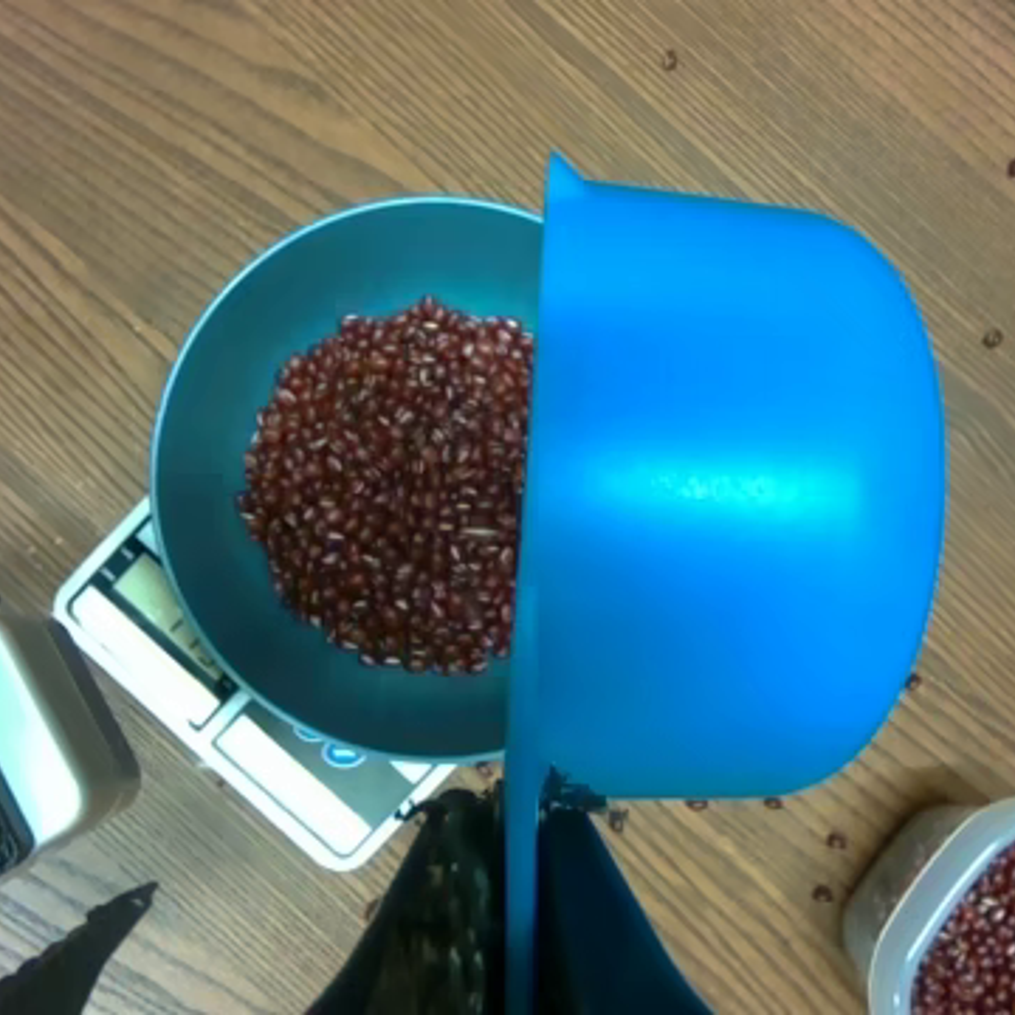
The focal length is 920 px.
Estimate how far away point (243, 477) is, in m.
0.310
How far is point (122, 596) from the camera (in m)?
0.338
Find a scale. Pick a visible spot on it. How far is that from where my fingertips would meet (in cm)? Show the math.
Where the fingertips would meet: pixel (528, 839), depth ≈ 9.5 cm
Scale: pixel (334, 793), depth ≈ 34.2 cm
Ahead = object depth - fingertip depth = 34.2 - 9.5 = 24.7 cm
Right of the fingertips ≈ -7.3 cm
Down from the fingertips ≈ 7.4 cm
Straight-line distance = √(ahead² + right² + down²) = √(24.7² + (-7.3)² + 7.4²) = 26.8 cm
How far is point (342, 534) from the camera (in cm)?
31.0
